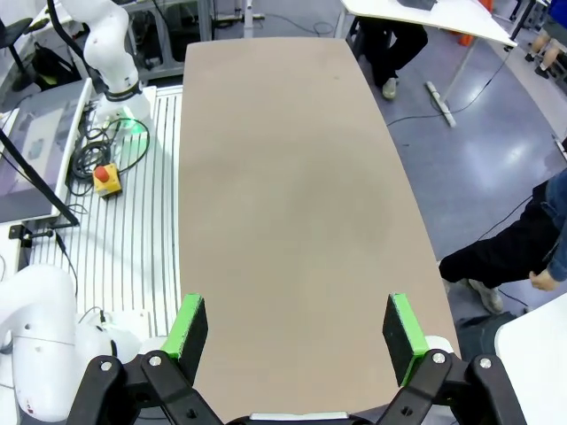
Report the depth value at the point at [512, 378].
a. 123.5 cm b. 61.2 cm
b. 61.2 cm

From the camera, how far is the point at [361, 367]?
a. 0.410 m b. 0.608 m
b. 0.608 m

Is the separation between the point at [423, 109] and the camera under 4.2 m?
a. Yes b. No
a. Yes

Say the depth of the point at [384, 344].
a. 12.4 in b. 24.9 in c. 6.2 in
b. 24.9 in

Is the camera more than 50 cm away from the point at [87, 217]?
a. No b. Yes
b. Yes

